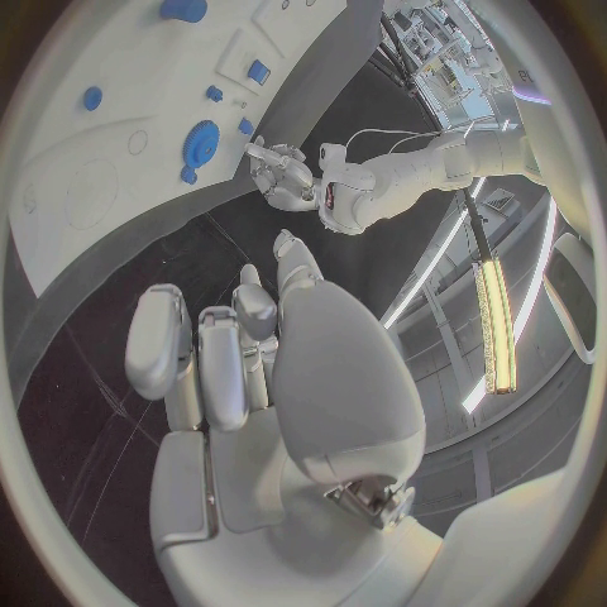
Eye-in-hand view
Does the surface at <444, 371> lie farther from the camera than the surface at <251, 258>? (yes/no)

yes

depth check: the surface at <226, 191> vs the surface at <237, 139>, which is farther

the surface at <226, 191>

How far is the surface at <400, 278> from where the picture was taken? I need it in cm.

125.0 cm

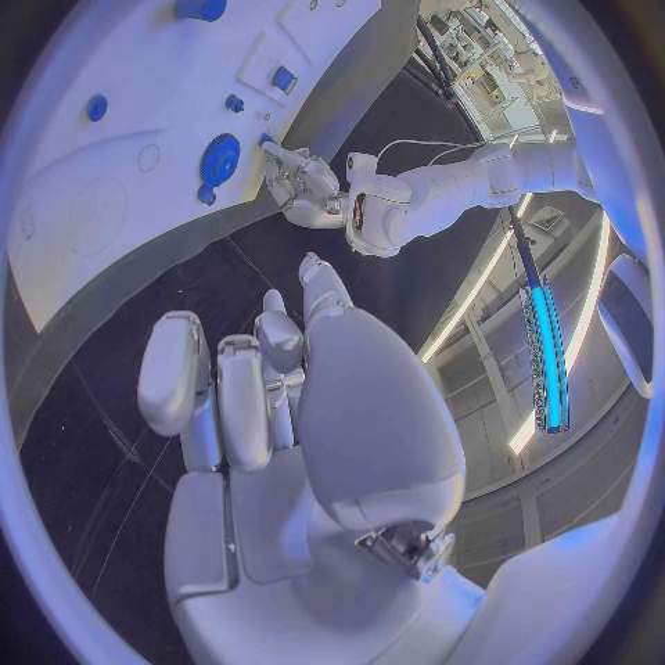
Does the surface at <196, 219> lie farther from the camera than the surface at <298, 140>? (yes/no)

no

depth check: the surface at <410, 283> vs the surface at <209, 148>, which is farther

the surface at <410, 283>

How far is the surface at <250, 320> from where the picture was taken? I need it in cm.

75.5 cm

